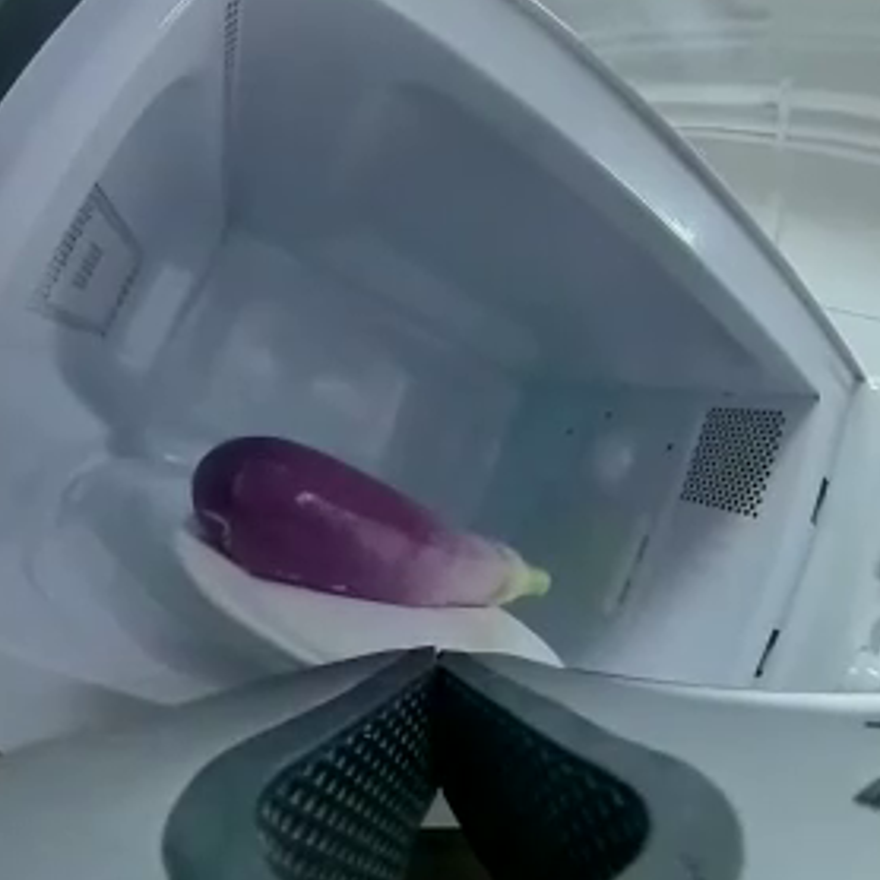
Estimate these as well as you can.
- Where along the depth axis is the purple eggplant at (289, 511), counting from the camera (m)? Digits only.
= 0.137
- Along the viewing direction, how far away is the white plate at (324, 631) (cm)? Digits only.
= 13.2
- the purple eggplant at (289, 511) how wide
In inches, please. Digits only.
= 1.5
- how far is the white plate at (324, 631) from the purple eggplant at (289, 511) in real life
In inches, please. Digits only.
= 1.5
